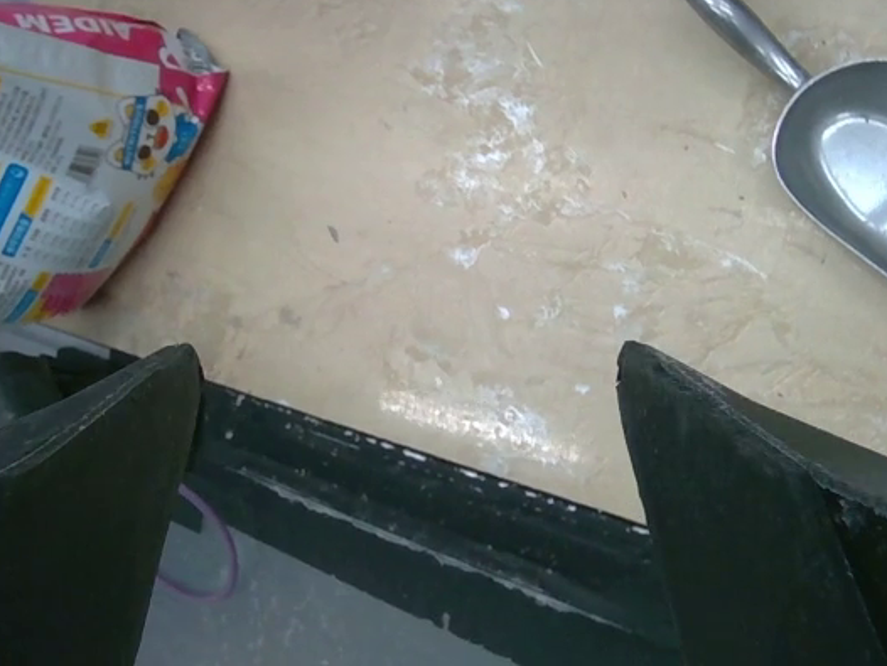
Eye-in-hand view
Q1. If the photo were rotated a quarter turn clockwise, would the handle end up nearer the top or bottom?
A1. bottom

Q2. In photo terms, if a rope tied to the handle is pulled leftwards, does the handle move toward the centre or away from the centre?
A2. toward the centre

